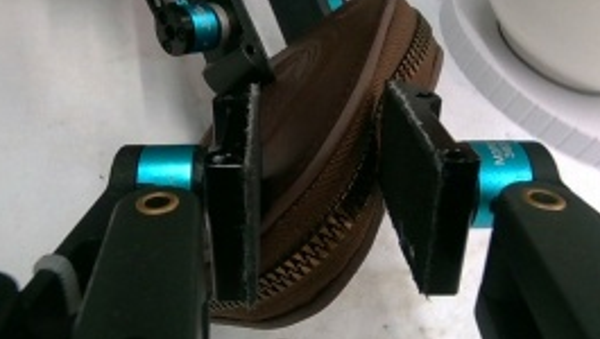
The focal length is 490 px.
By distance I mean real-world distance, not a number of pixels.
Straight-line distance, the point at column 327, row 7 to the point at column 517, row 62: 12.7 cm.
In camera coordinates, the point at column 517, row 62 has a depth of 25.6 cm.
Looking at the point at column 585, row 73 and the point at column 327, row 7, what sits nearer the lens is the point at column 327, row 7.
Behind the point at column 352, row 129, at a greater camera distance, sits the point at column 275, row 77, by 4.2 cm.
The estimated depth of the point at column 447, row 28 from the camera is 27.6 cm.
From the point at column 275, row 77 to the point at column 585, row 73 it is 16.2 cm.
